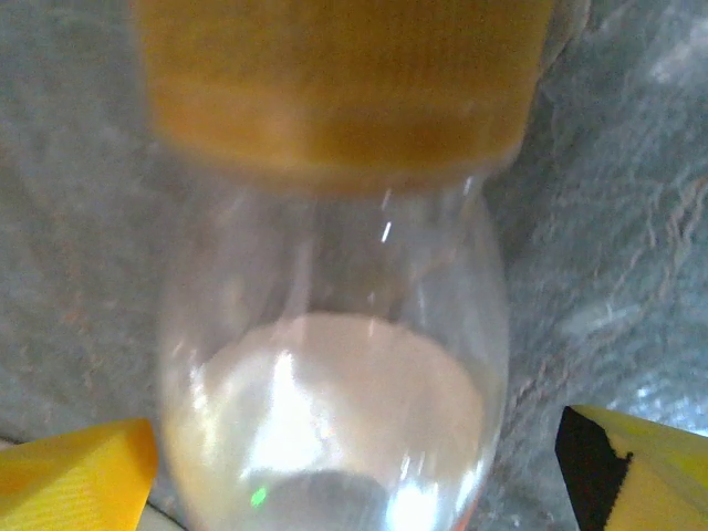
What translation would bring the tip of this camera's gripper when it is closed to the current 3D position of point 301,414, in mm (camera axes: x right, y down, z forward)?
(-13, 3, 16)

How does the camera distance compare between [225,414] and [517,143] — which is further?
[225,414]

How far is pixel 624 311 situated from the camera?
8.6cm

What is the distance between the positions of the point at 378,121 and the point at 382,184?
1.2 cm

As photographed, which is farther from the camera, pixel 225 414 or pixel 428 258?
pixel 225 414

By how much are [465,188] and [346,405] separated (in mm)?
60

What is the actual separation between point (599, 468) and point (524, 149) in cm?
5.8

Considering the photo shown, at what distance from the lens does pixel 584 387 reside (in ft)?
0.34

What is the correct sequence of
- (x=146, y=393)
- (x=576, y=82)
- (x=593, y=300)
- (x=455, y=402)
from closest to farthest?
1. (x=576, y=82)
2. (x=593, y=300)
3. (x=455, y=402)
4. (x=146, y=393)

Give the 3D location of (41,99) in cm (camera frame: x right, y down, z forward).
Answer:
(-6.4, -3.5, 9.0)

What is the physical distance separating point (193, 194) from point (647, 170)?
0.283 ft

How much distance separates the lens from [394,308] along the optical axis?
9.5cm

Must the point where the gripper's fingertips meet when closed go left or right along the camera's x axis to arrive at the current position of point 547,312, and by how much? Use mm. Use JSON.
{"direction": "right", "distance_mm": 41}

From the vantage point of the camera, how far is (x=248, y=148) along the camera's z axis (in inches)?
3.03

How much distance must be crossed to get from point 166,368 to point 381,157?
0.11 m

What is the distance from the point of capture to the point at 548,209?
0.08 m

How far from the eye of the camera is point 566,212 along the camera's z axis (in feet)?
0.25

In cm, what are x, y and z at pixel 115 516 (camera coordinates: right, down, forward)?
(-4.4, 4.7, 8.1)

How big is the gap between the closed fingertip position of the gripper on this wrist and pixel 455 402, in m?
0.03

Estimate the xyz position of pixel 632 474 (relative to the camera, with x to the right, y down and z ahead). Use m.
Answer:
(0.045, 0.033, 0.068)

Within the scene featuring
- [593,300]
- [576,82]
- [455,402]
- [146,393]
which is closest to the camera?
[576,82]

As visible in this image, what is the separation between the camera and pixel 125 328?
5.47 inches

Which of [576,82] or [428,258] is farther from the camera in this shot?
[428,258]

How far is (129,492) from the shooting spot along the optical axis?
0.280 feet

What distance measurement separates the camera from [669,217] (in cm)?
7.2

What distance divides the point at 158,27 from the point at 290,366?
0.244 ft

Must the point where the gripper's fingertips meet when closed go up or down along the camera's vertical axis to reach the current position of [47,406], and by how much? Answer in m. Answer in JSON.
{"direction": "down", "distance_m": 0.031}
